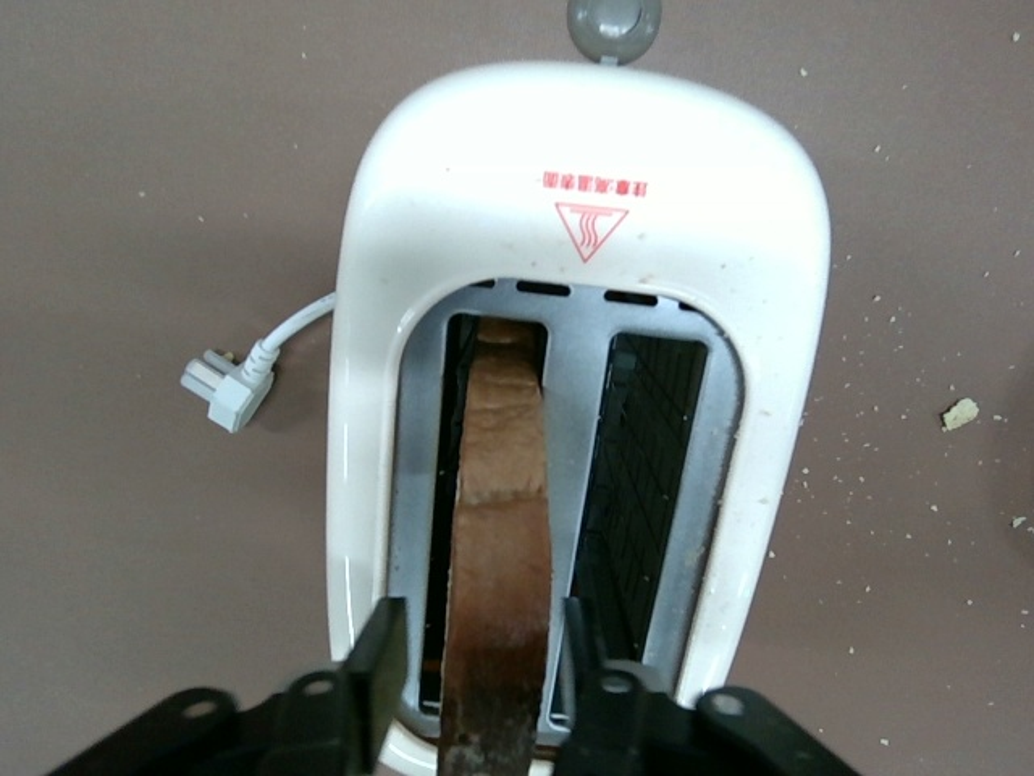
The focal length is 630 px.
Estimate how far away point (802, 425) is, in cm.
33.5
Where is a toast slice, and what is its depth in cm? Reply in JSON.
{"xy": [501, 532], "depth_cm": 12.0}
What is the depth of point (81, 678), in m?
0.387
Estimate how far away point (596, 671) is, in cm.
12.1
